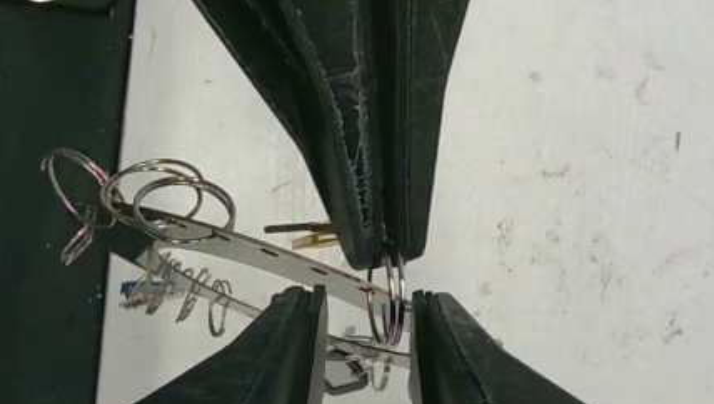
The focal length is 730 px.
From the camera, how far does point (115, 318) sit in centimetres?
38.9

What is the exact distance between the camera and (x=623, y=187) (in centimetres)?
46.3

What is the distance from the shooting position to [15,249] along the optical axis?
37.7 cm

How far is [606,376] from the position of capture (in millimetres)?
454

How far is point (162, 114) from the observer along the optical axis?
15.77 inches

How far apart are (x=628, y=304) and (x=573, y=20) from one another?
0.186 meters

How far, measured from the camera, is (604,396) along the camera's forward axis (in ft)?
1.487

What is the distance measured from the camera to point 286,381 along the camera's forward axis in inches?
4.06

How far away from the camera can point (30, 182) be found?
381 millimetres

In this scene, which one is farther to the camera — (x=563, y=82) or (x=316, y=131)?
(x=563, y=82)

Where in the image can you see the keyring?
[394,304]

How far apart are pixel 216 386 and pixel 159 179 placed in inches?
12.41

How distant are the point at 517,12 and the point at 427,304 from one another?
0.355 m

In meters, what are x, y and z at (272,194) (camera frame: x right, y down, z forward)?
(-0.047, -0.004, 0.411)

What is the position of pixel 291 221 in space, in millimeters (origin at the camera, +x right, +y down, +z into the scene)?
(-37, 11, 413)

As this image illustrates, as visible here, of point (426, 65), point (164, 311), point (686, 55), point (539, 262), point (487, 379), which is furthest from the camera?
point (686, 55)

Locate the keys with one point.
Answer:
(174, 287)

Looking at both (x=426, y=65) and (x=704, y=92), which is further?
(x=704, y=92)

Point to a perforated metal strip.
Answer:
(236, 249)

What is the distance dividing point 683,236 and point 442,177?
0.565ft
